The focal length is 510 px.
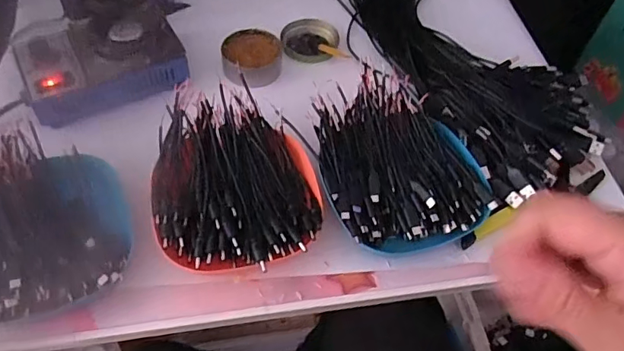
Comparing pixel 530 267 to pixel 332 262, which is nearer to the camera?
pixel 530 267

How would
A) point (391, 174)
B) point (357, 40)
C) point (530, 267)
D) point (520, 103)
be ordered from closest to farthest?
point (530, 267) < point (391, 174) < point (520, 103) < point (357, 40)

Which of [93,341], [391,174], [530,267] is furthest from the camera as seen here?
[391,174]

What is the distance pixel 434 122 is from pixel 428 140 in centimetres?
2.3

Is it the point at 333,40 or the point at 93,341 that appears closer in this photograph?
the point at 93,341

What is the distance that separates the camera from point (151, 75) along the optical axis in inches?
19.82

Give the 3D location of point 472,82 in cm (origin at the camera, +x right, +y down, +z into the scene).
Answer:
(16.4, -9.5, 52.1)

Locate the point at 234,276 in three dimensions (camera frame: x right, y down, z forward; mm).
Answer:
(-63, 81, 414)

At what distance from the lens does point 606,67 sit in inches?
36.37

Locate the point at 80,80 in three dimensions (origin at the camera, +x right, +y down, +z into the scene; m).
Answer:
(-0.221, -0.091, 0.489)

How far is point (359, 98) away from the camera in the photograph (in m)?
0.487

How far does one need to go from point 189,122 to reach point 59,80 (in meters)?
0.140

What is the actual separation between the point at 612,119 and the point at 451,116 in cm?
60.3

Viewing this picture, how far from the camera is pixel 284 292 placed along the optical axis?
413 mm

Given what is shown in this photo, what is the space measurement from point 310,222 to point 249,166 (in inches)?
2.99

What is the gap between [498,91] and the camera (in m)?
0.511

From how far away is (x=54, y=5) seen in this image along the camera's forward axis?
0.575 metres

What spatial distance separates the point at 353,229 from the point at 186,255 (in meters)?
0.134

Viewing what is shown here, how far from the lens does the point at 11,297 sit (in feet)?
1.234

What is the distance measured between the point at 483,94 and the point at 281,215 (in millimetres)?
245

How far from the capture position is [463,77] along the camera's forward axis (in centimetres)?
52.7

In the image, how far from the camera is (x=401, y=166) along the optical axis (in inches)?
17.89

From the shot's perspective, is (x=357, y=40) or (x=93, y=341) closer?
(x=93, y=341)
